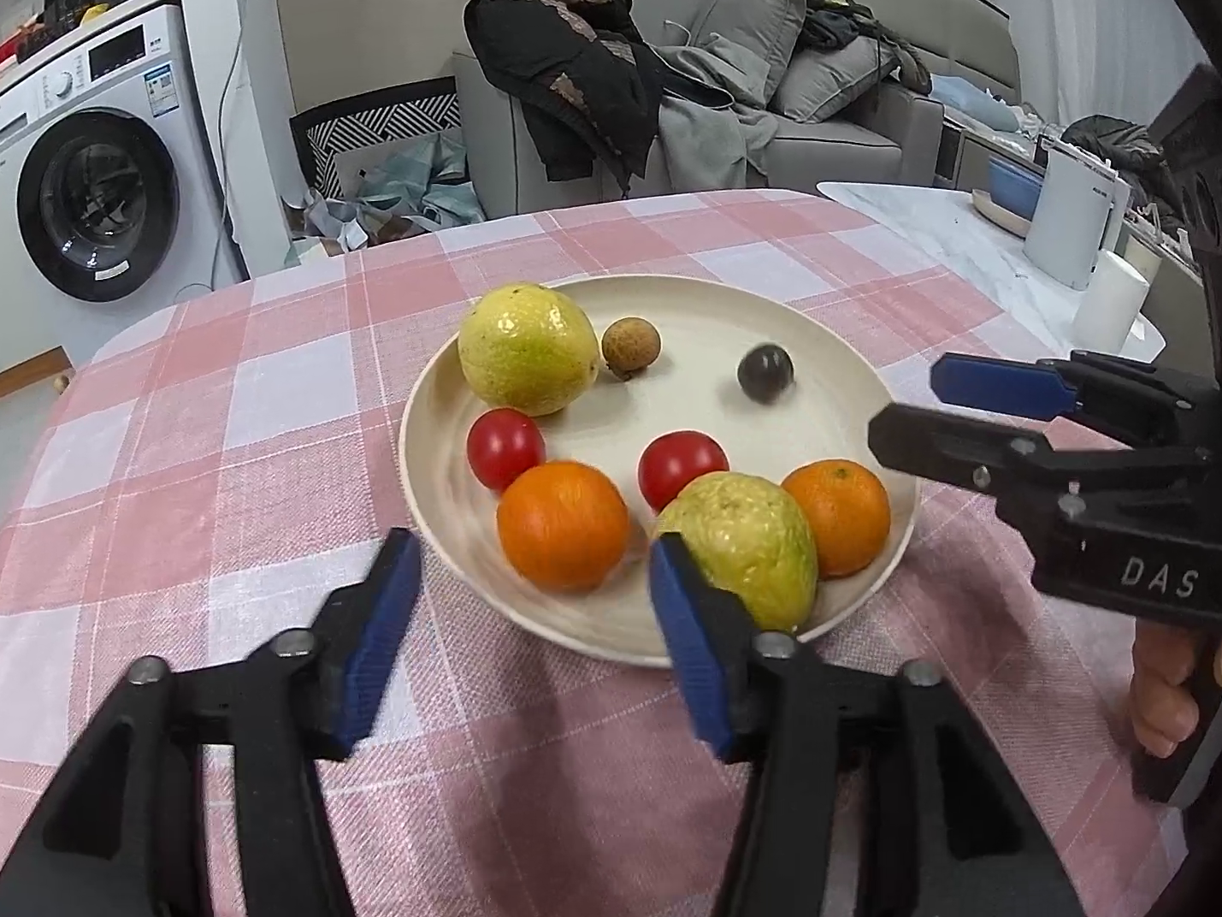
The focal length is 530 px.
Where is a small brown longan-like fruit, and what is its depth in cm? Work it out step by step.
Position in the image: (630, 347)
Edge pixels: (607, 368), (651, 324)
Span in pixels = √((651 - 607)² + (368 - 324)²) = 62 px
True span ≈ 2.8 cm
Distance = focal length · true span / span in pixels = 530 · 2.8 / 62 = 23.9 cm
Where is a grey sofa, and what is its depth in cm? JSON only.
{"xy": [823, 99], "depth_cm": 120.0}
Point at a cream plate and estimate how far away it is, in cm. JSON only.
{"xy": [848, 373], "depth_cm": 20.4}
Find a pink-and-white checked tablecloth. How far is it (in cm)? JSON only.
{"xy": [207, 416], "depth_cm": 23.9}
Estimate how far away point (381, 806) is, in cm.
11.0
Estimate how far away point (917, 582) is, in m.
0.147
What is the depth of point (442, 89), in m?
1.479
